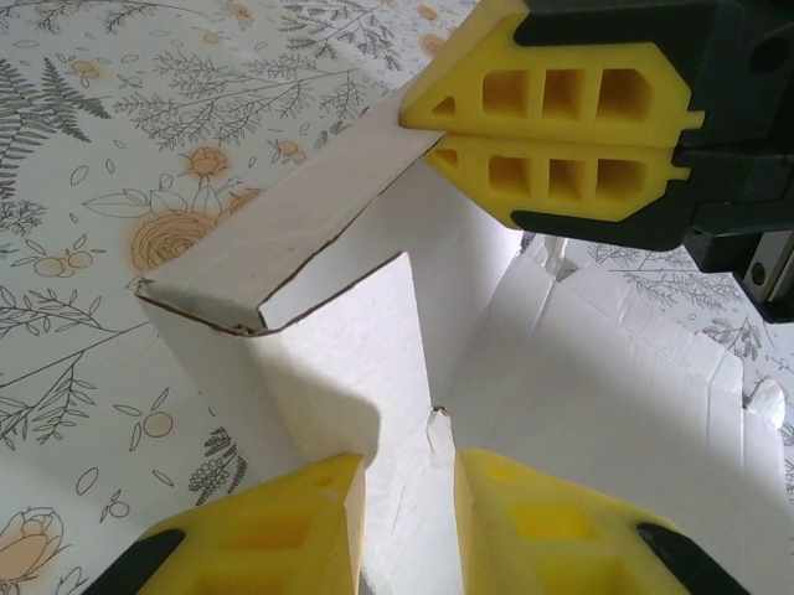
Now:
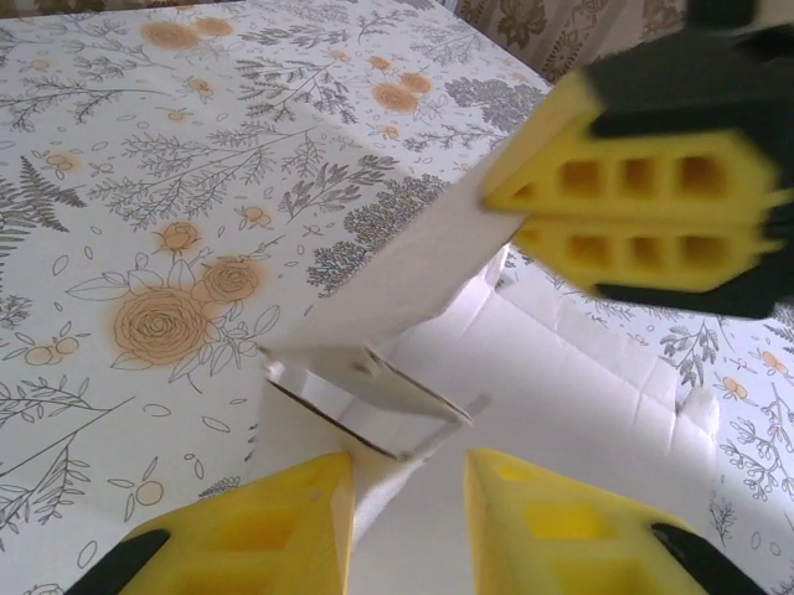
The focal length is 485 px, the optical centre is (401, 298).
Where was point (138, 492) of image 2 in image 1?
[146, 422]
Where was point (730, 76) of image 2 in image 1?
moved
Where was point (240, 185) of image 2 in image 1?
[275, 117]
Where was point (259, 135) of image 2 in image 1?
[299, 70]
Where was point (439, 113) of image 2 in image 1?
hidden
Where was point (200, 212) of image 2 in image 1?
[231, 140]
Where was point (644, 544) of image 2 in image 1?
on the gripper
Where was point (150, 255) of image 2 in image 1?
[176, 177]
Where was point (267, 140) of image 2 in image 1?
[306, 76]
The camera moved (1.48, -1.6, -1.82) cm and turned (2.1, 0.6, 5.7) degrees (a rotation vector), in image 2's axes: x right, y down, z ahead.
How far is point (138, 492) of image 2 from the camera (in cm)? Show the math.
Match in image 1: (146, 422)
Lens distortion: small
Without the rotation = (146, 422) rotated by (-2.1, -0.6, -5.7) degrees = (151, 467)
Shift in y = 467 - 492 = -25 px
Pixels from centre = 467 - 298 = 169 px
Depth = (focal length * move down - pixels from centre * move ahead) / shift = (485 * (-1.6) - 169 * (-1.82)) / (-25) = (-776 - (-307.58)) / (-25) = -468.42 / (-25) = 18.7 cm
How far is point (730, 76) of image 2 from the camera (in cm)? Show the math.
Match in image 1: it moved, so can't triangulate
Depth by eye: about 9.2 cm
